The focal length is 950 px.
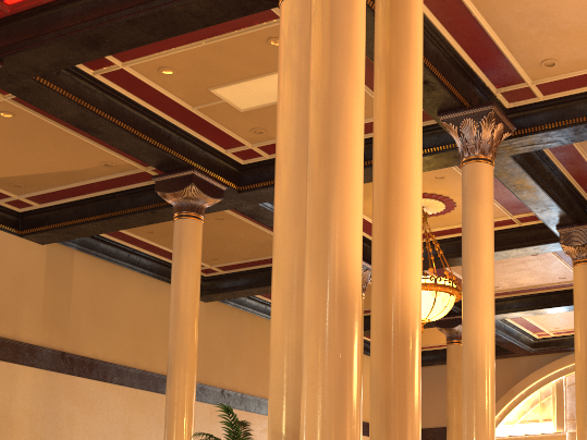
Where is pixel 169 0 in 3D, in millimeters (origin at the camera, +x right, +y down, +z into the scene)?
(-1041, -1834, 9046)

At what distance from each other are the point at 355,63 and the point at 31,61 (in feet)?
16.0

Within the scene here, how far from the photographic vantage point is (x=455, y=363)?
18.6 meters

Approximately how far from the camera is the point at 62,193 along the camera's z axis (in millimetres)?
14304

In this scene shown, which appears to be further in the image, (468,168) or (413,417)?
(468,168)

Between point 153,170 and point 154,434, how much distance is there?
5.46 meters

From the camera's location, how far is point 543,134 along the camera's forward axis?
10.9 meters

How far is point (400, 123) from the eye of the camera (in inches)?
268

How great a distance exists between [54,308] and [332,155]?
1040 cm

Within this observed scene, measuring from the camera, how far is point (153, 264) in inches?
668

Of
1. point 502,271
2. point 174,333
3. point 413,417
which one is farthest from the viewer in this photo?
point 502,271

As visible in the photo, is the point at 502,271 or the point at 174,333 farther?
the point at 502,271

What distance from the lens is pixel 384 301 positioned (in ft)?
21.1

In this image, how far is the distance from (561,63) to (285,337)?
4.96 meters

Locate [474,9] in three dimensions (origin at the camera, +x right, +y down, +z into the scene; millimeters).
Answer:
(1674, -1949, 9227)

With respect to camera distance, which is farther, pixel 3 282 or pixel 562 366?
pixel 562 366

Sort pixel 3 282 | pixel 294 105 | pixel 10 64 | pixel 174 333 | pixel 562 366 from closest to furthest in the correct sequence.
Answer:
pixel 294 105 → pixel 10 64 → pixel 174 333 → pixel 3 282 → pixel 562 366

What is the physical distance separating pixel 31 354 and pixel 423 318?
5.89 m

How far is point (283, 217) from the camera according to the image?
711 centimetres

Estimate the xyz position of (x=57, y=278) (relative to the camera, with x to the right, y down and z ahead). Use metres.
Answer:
(-3.58, 0.96, 15.66)

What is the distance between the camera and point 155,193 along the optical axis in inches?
546

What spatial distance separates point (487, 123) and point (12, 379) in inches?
320

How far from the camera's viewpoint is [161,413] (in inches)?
668
